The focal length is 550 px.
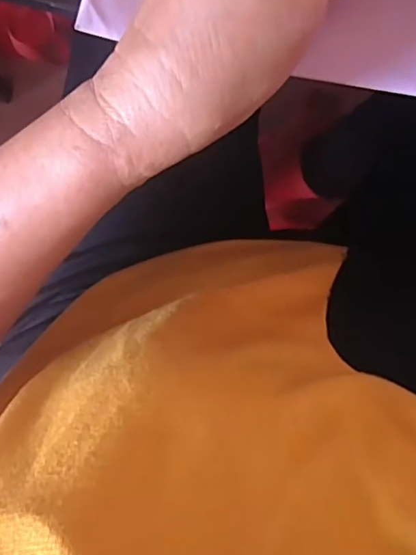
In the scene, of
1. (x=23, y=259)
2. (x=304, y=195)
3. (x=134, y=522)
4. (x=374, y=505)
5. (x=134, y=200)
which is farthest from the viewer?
(x=304, y=195)

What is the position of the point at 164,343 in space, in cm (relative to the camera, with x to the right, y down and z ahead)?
(-1.8, 2.5, 21.9)

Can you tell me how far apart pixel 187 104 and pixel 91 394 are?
4.16 inches

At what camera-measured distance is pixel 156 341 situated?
219 millimetres

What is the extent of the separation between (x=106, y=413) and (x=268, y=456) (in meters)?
0.053

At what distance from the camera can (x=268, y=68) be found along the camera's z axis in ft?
0.577

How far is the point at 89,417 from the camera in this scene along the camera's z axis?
0.187 metres

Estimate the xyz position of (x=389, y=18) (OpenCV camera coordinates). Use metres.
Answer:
(0.079, -0.115, 0.241)

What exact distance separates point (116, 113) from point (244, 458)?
0.118 meters

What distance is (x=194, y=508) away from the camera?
166mm

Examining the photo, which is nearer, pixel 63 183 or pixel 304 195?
pixel 63 183

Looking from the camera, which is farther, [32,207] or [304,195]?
[304,195]

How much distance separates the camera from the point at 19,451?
185mm

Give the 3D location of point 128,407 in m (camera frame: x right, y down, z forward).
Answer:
(-0.027, 0.042, 0.186)

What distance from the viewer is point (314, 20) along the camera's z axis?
0.566 ft

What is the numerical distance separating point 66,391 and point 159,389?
4.2 cm

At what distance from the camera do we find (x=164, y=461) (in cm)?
17.3

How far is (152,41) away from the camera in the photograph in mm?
172

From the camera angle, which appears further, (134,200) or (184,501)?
(134,200)

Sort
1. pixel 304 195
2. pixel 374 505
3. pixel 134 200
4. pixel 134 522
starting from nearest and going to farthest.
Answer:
pixel 134 522
pixel 374 505
pixel 134 200
pixel 304 195

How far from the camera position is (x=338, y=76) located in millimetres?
244

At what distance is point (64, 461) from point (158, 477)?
0.029 metres
